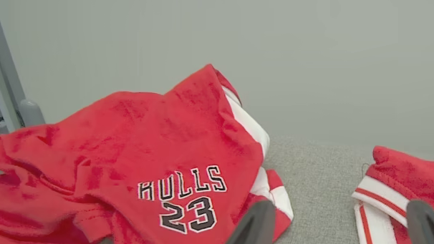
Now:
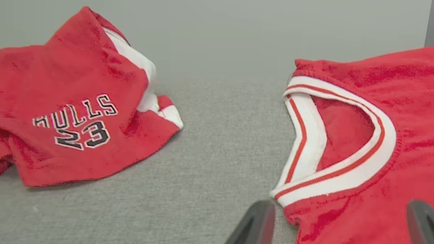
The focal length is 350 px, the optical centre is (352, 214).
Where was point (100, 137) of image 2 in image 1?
[206, 219]
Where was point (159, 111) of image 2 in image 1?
[269, 193]
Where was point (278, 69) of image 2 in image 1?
[367, 128]
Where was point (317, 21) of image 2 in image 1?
[416, 89]
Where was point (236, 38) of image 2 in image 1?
[332, 94]
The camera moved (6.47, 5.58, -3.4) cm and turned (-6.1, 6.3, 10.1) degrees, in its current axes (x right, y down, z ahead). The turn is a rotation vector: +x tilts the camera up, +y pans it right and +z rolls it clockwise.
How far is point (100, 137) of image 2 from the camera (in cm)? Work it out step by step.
Same point in image 1: (206, 219)
Lens distortion: too large to triangulate
Depth by eye ≈ 24.9 cm
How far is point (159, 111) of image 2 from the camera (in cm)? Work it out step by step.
Same point in image 1: (269, 193)
Lens distortion: small
With the camera's turn undone = (269, 193) rotated by (6.1, -6.3, -10.1) degrees = (220, 173)
Shift in y = 173 - 111 = 62 px
Pixels from centre = 173 - 214 = -41 px
Depth = (focal length · move down - pixels from centre · move ahead) / shift = (350 · 5.58 - (-41) · (-3.4)) / 62 = (1953 - 139.4) / 62 = 1813.6 / 62 = 29.3 cm
